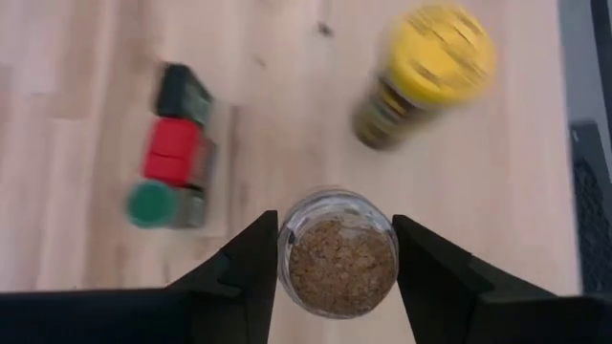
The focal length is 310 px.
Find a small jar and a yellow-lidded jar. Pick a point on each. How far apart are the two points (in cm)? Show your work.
Small jar: at (338, 262), depth ~ 8.5 cm
Yellow-lidded jar: at (441, 60), depth ~ 13.6 cm
Difference in the image plane ~ 9.0 cm
Depth difference = 13.6 - 8.5 = 5.1 cm
Distance = sqrt(difference in the image plane**2 + depth difference**2) = sqrt(9.0**2 + 5.1**2) = 10.3 cm
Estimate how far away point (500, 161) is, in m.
0.242
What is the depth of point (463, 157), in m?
0.243
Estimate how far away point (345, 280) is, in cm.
8.5
